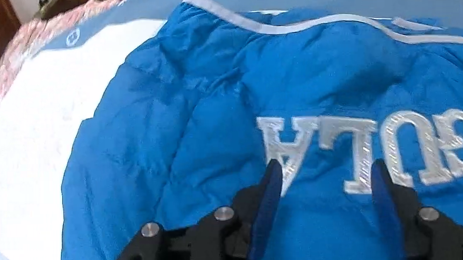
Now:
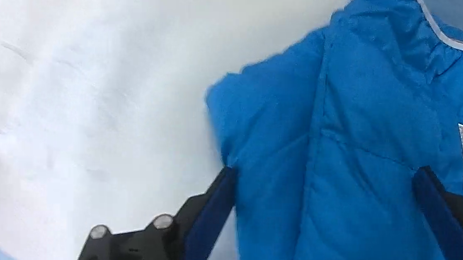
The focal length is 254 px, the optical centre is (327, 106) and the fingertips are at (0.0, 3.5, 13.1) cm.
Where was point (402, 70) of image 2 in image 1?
[168, 84]
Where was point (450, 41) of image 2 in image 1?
[279, 28]
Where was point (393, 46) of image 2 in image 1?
[162, 65]
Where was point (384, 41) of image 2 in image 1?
[148, 66]
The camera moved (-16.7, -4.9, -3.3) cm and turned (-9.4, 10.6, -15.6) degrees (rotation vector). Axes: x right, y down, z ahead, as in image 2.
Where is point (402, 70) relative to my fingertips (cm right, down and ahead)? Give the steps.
In image 1: (168, 84)
Lens distortion: too large to triangulate
Depth by eye: about 15.9 cm
Right of the camera = (x - centre x) * depth / focal length = (402 - 327) * 15.9 / 254 = 4.7 cm
Down from the camera = (y - centre y) * depth / focal length = (70 - 106) * 15.9 / 254 = -2.3 cm
Offset = (right, down, depth) - fingertips = (4.7, -2.3, 15.9) - (0.0, 3.5, 13.1) = (4.7, -5.8, 2.8) cm
Between the fingers? no
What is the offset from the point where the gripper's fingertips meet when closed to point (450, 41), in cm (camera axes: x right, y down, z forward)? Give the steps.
In image 1: (279, 28)
Lens distortion: too large to triangulate
Depth by eye: about 20.2 cm
Right of the camera: about 10.9 cm
Down from the camera: about -5.8 cm
Offset = (right, down, depth) - fingertips = (10.9, -5.8, 20.2) - (0.0, 3.5, 13.1) = (10.9, -9.3, 7.1) cm
Between the fingers? no
